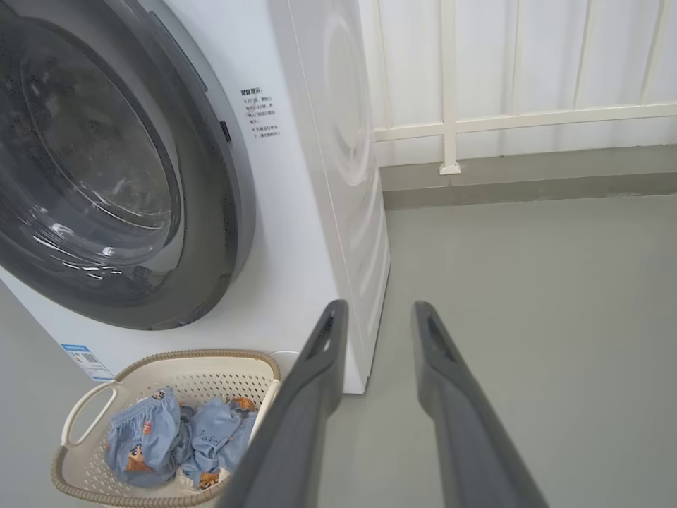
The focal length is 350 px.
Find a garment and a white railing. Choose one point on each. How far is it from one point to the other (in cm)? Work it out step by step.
Garment: pixel (147, 445), depth: about 46.6 cm
White railing: pixel (448, 128), depth: about 109.7 cm
Gap in the image plane: about 86.1 cm
Depth gap = 109.7 - 46.6 = 63.1 cm
Distance = sqrt(gap in the image plane^2 + depth gap^2) = sqrt(86.1^2 + 63.1^2) = 106.7 cm
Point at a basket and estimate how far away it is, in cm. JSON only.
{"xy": [207, 372], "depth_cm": 56.8}
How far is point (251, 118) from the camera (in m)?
0.34
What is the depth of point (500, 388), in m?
0.56
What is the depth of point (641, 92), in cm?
98.0
